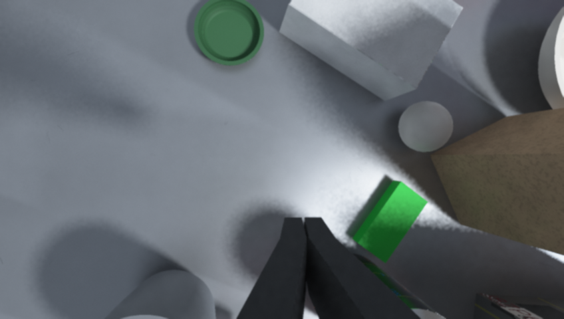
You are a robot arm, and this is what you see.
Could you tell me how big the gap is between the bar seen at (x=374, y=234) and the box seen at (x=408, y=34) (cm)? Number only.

7

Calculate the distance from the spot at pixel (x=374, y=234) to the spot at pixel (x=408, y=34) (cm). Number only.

16

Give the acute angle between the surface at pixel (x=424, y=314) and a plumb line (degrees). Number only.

44

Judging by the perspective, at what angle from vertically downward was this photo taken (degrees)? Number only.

7

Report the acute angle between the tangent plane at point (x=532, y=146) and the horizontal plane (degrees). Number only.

90

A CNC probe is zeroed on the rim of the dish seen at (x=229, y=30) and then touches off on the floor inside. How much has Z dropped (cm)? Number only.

1

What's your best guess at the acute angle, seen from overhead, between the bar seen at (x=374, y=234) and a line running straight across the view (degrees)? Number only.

53

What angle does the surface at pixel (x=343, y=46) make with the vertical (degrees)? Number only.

0

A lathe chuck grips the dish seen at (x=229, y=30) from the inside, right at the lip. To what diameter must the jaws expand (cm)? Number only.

5

